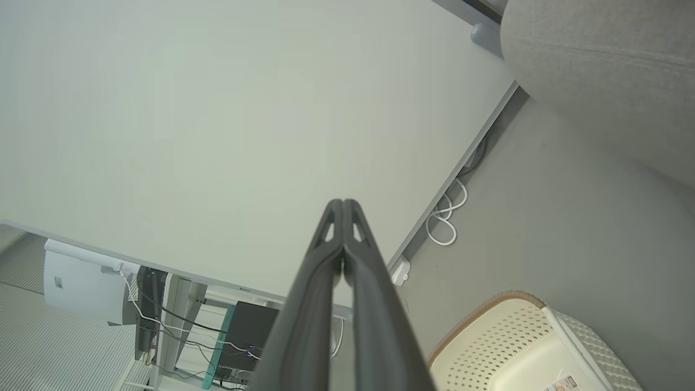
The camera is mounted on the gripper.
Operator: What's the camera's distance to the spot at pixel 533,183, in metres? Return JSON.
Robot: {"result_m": 0.595}
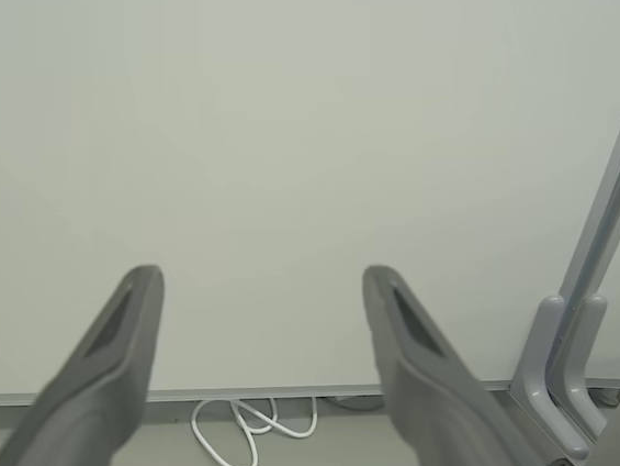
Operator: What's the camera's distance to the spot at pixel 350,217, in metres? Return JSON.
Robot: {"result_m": 0.709}
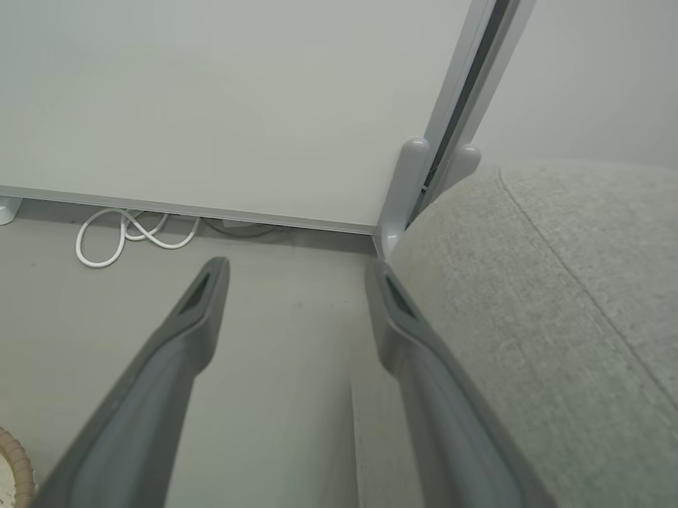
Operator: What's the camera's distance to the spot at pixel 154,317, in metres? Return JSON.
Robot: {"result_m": 0.477}
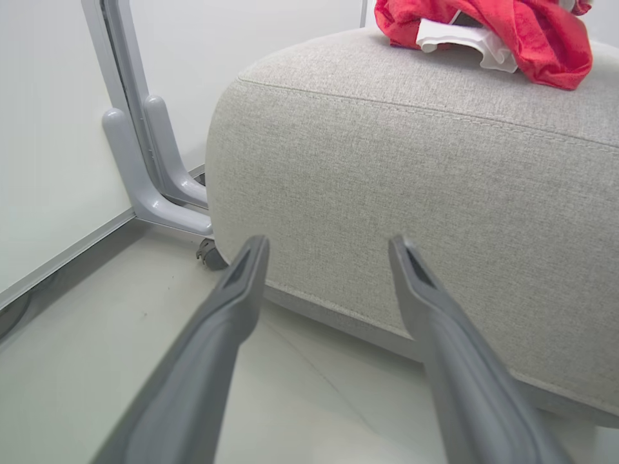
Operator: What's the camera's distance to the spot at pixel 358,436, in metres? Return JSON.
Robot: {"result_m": 0.365}
